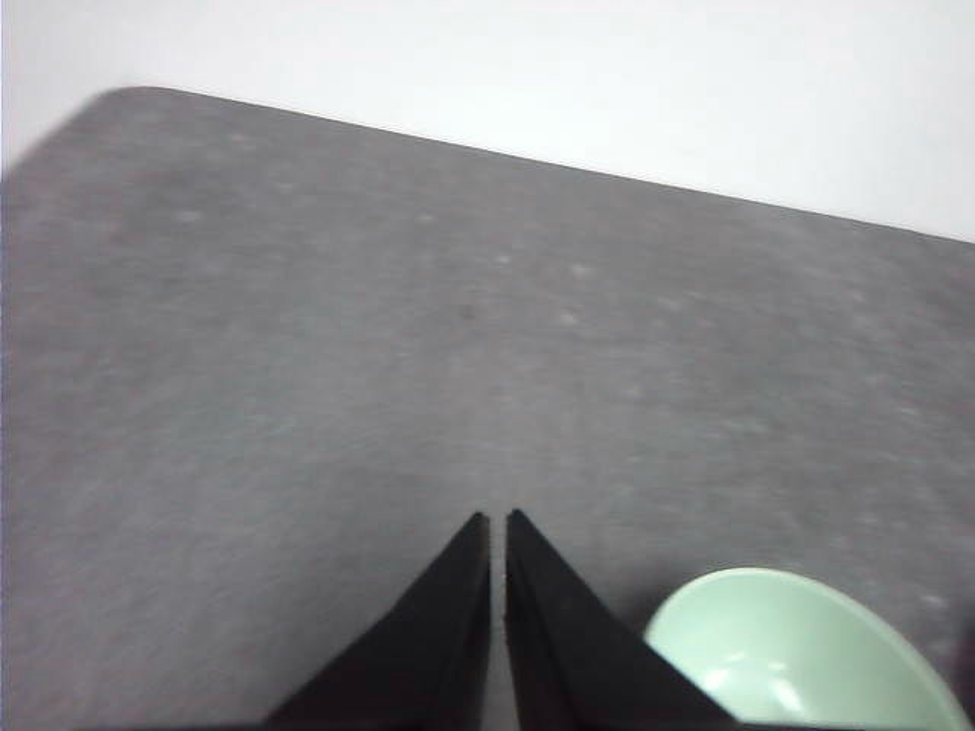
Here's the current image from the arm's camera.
**Question:** up or down, gripper frame, gripper line to the green bowl at pixel [800, 657], how far
Answer in centimetres.
**Answer:** down: 16.4 cm

**Question:** Which way to the green bowl at pixel [800, 657] from the tool tip, left or right?
**Answer:** right

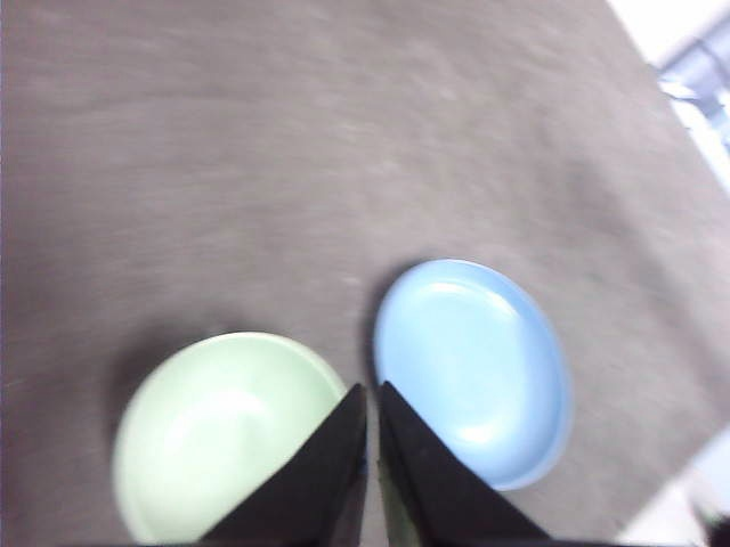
**Question:** up or down, gripper frame, gripper line to the green bowl at pixel [218, 433], how far
Answer in centimetres.
**Answer:** down: 15.1 cm

**Question:** Which way to the blue plate at pixel [473, 365] from the tool tip, left or right?
**Answer:** right

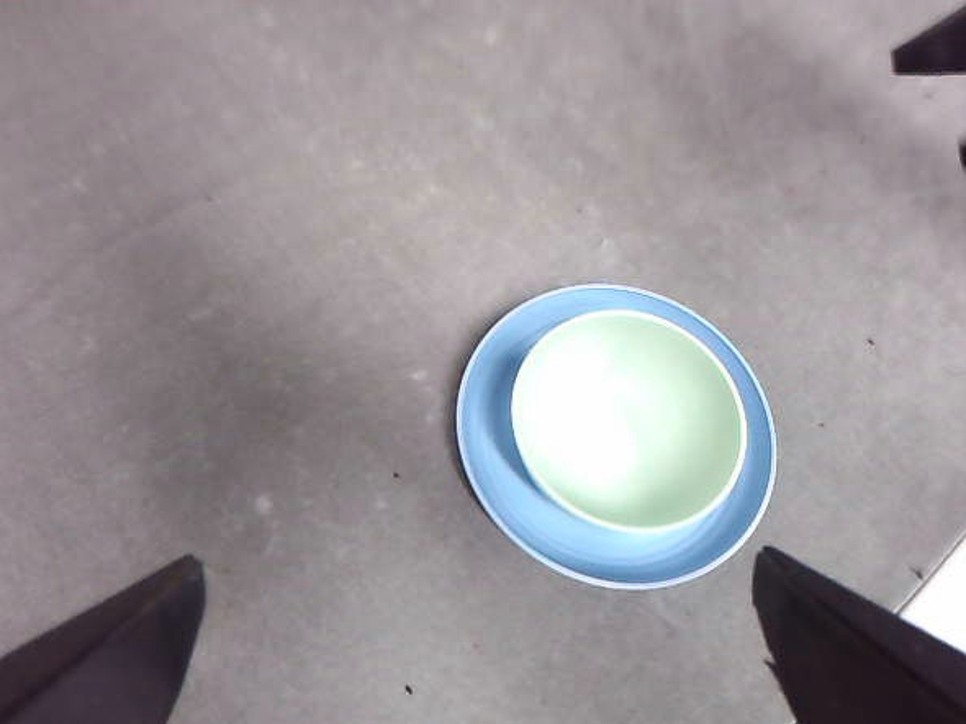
**Question:** Which way to the bowl at pixel [627, 420] from the tool tip, left or right?
**Answer:** right

